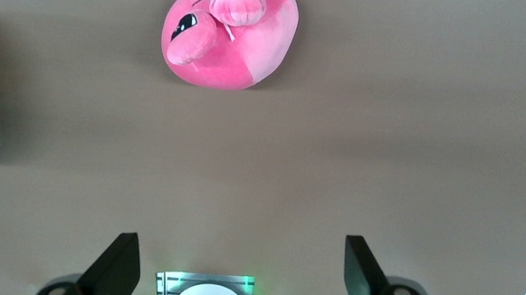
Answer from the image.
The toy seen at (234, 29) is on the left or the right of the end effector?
Left

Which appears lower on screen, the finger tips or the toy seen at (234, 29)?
The finger tips

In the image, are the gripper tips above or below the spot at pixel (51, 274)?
Above

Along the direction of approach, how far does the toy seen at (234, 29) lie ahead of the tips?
22.9 centimeters

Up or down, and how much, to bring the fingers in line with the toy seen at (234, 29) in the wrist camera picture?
12.8 centimeters up

